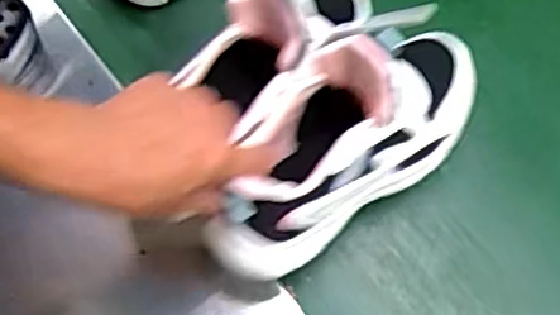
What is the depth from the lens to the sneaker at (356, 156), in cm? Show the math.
Edge pixels: (211, 254), (474, 60)
Real size parallel to the image plane ≈ 24.3 cm
Apparent size = √((474 - 211)² + (254 - 60)²) = 327 px
Focal length ≈ 760 px
Distance = focal length × real size / apparent size = 760 × 24.3 / 327 = 56.5 cm
